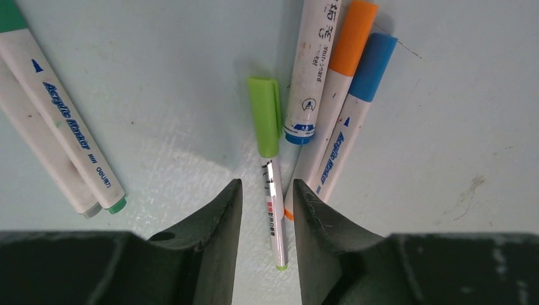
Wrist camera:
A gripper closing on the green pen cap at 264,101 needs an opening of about 0.014 m.
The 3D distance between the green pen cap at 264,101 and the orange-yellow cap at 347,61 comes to 0.041 m.
